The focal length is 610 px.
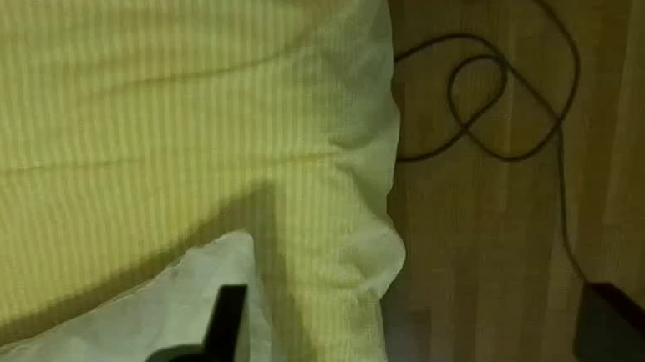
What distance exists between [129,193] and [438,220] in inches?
43.51

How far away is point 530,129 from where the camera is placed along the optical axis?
1.40 meters

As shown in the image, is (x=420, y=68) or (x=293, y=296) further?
(x=420, y=68)

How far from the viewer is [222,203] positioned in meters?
0.46

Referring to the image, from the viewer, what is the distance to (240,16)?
43.2 centimetres

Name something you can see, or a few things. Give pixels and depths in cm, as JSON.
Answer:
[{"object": "blanket", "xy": [55, 118], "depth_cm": 43.0}]

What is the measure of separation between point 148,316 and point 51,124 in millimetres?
160

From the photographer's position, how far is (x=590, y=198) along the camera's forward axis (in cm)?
148.8

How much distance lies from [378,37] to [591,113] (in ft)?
3.27

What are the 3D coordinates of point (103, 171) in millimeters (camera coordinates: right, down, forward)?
(-160, -7, 444)

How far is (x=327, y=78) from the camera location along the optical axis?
0.47 m

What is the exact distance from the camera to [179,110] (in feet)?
1.44

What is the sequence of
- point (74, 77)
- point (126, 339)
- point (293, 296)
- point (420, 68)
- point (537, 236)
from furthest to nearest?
1. point (537, 236)
2. point (420, 68)
3. point (293, 296)
4. point (74, 77)
5. point (126, 339)

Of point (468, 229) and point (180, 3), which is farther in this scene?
point (468, 229)

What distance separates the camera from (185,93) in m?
0.43

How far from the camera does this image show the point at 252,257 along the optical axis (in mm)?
377

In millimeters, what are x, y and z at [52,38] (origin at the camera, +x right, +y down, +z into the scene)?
(-182, -96, 416)

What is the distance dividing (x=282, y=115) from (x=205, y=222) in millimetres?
101
